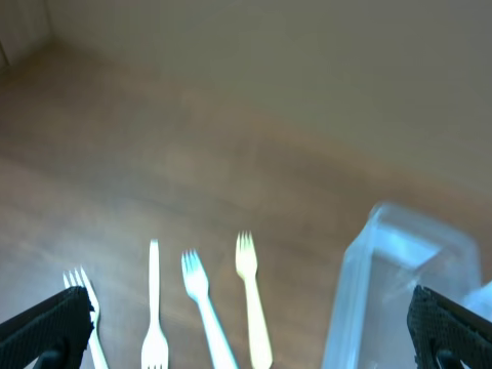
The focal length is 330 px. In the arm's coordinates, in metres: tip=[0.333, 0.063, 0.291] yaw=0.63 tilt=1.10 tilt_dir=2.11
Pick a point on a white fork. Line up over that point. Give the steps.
White fork: pixel (97, 350)
Spot straight below the gripper: below the image
Gap right in the image: about -0.102 m
Gap up in the image: about 0.033 m
Image right, in the arm's axes = (cos(yaw), sin(yaw)) = (cos(0.63), sin(0.63)) = (0.808, 0.589)
Image up, in the arm's axes = (-sin(yaw), cos(yaw)) = (-0.589, 0.808)
Move = gap right * image right + gap up * image up = -0.102 * (0.808, 0.589) + 0.033 * (-0.589, 0.808) = (-0.102, -0.033) m
Target = tip + move = (0.333, 0.063) + (-0.102, -0.033) = (0.231, 0.030) m
Distance to move = sqrt((-0.102)^2 + (-0.033)^2) = 0.107 m
Lined up already (within 0.02 m)? 0.107 >= 0.02, so no
